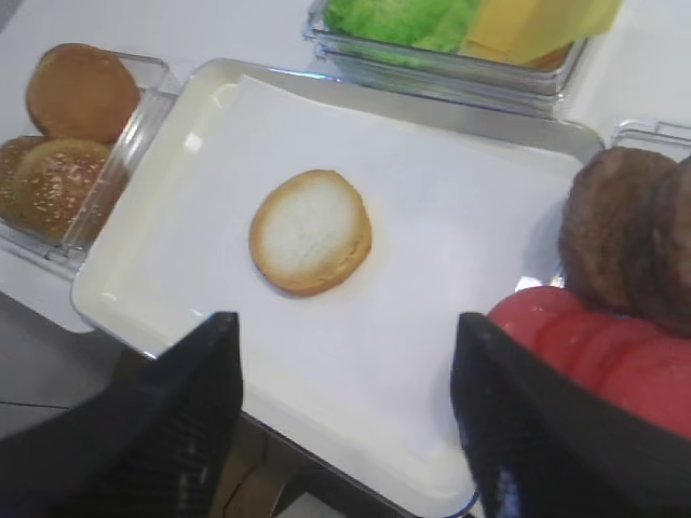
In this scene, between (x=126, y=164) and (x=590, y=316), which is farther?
(x=126, y=164)

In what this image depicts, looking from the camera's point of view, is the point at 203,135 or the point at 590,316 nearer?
the point at 590,316

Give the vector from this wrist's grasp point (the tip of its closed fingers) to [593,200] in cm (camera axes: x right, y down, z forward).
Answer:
(12.7, -4.7, 15.2)

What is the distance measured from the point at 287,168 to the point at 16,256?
0.30m

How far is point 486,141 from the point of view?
38.0 cm

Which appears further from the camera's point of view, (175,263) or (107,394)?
(175,263)

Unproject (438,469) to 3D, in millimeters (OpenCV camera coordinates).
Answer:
(54, 135, 316)

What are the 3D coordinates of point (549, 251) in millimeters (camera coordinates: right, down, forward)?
(127, 6, 336)

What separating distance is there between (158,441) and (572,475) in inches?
2.44

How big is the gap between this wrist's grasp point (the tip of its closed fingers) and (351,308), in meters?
0.25

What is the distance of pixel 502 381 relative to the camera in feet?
0.32

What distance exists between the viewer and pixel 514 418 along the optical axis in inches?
3.74

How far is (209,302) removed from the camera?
1.384 ft

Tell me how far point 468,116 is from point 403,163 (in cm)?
5.8

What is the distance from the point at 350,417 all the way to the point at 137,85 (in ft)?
1.25

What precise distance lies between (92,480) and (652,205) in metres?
0.28

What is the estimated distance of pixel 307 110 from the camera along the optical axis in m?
0.46

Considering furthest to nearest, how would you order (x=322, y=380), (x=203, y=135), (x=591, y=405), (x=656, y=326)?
1. (x=203, y=135)
2. (x=322, y=380)
3. (x=656, y=326)
4. (x=591, y=405)

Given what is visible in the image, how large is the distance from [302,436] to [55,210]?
0.29 m

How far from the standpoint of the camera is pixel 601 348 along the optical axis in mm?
262

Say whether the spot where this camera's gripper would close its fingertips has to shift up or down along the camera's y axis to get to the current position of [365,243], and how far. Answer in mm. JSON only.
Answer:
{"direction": "up", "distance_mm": 25}

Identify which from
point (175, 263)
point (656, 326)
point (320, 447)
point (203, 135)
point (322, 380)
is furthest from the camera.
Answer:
point (203, 135)

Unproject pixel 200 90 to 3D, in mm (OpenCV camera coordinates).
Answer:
(-139, -143, 497)

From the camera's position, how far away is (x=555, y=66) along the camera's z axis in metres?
0.33

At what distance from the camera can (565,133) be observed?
342 mm

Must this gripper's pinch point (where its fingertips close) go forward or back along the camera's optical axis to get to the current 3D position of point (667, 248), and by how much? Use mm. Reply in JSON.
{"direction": "forward", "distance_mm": 123}

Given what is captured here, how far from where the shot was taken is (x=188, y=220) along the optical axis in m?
0.46
